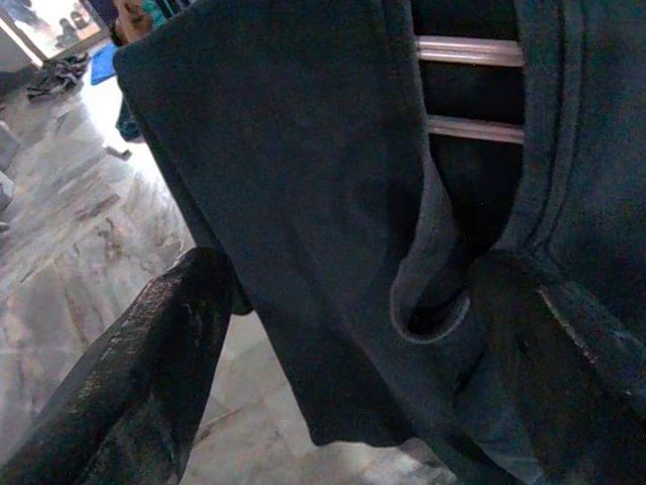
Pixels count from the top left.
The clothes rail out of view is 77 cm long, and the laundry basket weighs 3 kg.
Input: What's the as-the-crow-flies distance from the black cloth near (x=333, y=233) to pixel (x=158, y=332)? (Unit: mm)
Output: 183
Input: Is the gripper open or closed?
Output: The gripper is open, with its two fingers spread apart.
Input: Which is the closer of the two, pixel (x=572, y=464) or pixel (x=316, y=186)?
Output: pixel (x=572, y=464)
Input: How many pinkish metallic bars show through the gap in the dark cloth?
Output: Two
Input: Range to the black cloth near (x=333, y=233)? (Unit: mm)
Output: 244
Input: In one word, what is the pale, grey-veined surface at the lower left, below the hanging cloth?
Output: Floor
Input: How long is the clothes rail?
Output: 77 cm
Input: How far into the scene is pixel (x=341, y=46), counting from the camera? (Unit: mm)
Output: 165
